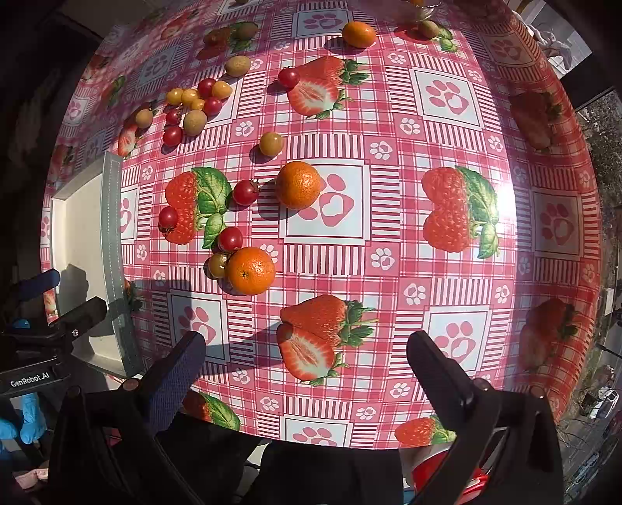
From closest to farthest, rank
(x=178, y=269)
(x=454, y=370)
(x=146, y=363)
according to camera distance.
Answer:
1. (x=454, y=370)
2. (x=178, y=269)
3. (x=146, y=363)

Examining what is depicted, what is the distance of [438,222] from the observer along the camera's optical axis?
180 mm

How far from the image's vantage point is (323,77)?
0.184m

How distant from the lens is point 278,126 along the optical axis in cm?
19.8

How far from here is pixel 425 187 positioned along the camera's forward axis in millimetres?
181

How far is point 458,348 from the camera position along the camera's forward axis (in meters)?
0.182

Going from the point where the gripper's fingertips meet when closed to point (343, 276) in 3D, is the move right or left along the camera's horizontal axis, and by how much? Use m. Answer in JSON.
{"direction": "right", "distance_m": 0.030}

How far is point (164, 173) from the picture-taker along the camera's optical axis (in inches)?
8.69

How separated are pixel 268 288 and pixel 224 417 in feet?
0.557

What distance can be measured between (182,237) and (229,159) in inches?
3.62

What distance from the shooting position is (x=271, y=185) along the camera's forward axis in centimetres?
20.3

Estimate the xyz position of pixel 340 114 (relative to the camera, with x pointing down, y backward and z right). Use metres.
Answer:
(-0.138, -0.187, 0.032)

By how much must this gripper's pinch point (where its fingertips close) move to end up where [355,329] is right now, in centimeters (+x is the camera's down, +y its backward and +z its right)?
(1.9, -6.8, 4.2)

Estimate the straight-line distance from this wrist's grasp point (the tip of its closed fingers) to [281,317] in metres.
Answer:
0.083

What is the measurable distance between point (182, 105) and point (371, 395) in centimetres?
38.1

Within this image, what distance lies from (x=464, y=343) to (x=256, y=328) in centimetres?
19.9

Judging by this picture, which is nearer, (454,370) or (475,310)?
(454,370)

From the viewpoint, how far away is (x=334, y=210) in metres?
0.193

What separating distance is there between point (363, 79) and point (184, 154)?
0.668 ft

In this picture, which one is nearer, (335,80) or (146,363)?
(335,80)

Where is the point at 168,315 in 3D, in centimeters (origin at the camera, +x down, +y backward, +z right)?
(5.7, -23.1, -15.3)

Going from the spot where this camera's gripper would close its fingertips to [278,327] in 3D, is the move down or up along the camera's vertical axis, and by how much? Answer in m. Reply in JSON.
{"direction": "down", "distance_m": 0.020}

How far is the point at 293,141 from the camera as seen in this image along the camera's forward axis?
0.196 metres

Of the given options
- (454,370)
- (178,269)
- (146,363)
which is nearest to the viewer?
(454,370)

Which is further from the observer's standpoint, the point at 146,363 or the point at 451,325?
the point at 146,363

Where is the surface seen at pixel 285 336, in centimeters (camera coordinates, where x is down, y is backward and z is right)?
(6.4, -20.9, -1.7)

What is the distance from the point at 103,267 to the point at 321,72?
31.8 centimetres
